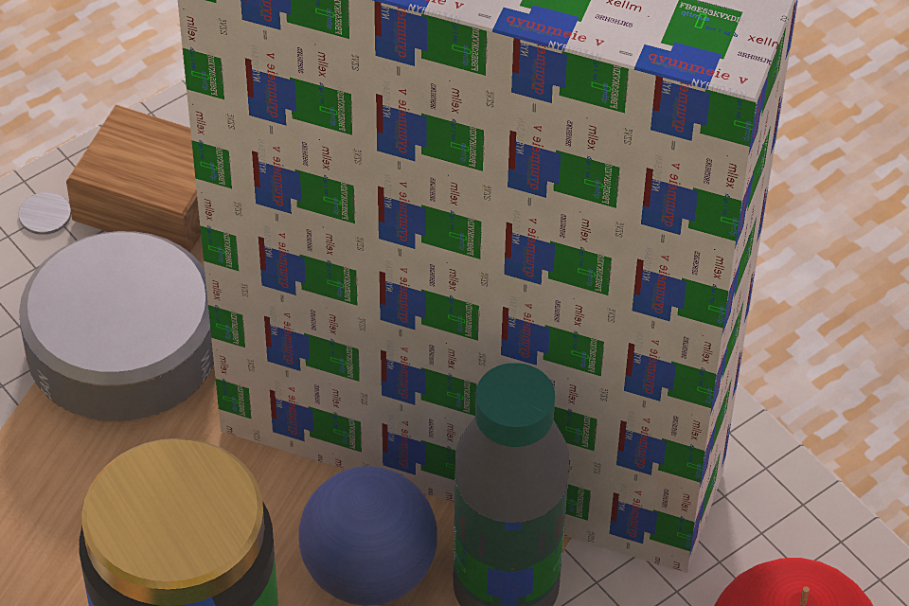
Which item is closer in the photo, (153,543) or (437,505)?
(153,543)

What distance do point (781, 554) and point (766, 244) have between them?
931 mm

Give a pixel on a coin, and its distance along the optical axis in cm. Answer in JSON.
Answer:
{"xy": [44, 213], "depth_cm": 123.2}

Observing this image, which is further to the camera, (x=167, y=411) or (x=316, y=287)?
(x=167, y=411)

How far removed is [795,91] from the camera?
7.008 ft

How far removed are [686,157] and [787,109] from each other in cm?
122.2

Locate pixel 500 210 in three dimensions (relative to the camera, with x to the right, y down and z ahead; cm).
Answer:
(1.7, -3.4, 97.8)

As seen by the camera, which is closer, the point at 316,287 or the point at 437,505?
the point at 316,287

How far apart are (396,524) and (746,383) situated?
0.920m

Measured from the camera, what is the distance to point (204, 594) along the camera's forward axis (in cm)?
95.1

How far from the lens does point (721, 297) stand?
972 mm

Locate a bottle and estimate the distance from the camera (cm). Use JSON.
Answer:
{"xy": [510, 493], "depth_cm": 102.5}

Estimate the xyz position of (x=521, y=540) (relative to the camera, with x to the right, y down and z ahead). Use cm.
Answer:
(2.6, 9.3, 104.8)

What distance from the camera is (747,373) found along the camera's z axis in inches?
77.25

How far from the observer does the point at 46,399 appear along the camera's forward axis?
3.837 feet

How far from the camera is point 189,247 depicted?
1.217 m

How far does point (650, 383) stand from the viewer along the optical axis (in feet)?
3.365

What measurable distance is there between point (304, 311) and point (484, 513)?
0.362ft

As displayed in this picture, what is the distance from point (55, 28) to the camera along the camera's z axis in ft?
7.119
